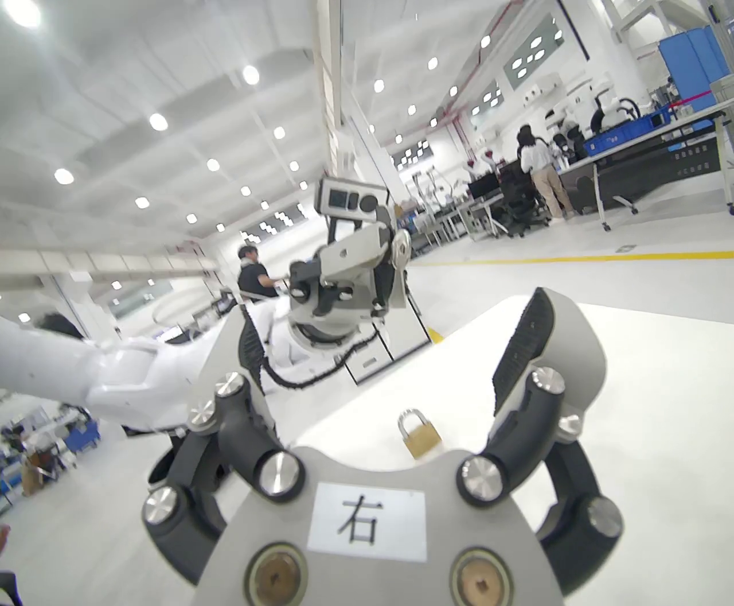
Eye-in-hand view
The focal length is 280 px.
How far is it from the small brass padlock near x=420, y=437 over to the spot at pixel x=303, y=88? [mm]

5293 mm.

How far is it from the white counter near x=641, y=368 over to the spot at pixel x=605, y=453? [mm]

129 mm.

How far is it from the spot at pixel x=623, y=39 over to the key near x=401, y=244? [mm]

6738 mm.

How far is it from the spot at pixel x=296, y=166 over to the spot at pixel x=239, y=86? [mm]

2448 mm.

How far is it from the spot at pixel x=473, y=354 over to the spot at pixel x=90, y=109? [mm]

4553 mm.

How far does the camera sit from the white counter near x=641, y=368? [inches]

11.8 in.

